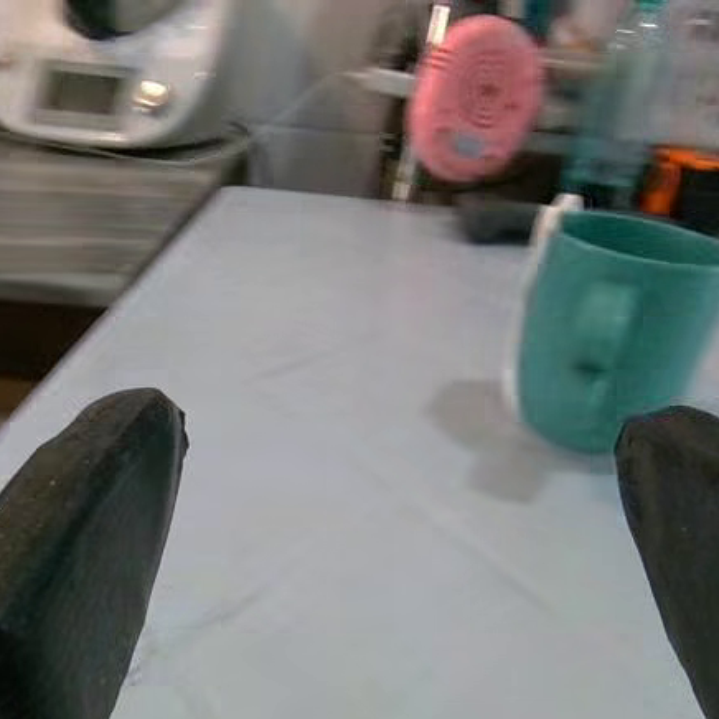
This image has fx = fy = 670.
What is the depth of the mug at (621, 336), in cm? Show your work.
True size: about 7.4 cm
Edges: (522, 308), (701, 360)
Apparent size = sqrt((701 - 522)^2 + (360 - 308)^2) = 186 px
Depth = focal length * true size / apparent size = 670 * 7.4 / 186 = 26.7 cm
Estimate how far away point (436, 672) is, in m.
0.187
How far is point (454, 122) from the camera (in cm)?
64.6
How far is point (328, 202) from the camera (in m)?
0.719
